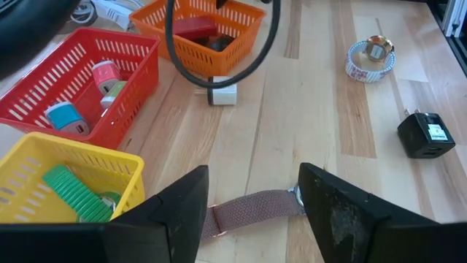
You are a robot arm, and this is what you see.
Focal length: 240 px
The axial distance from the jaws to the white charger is 7.0 in.
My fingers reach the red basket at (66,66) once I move 8.4 in left, 1.4 in up and 7.7 in forward.
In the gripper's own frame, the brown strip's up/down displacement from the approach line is 2.9 in down.
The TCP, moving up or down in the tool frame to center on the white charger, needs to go 0.2 in up.
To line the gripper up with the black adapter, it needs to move 7.0 in right.
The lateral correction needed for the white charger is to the left.
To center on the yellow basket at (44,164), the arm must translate left.
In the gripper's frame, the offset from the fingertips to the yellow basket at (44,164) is 7.2 in left, 1.7 in down and 3.6 in forward.
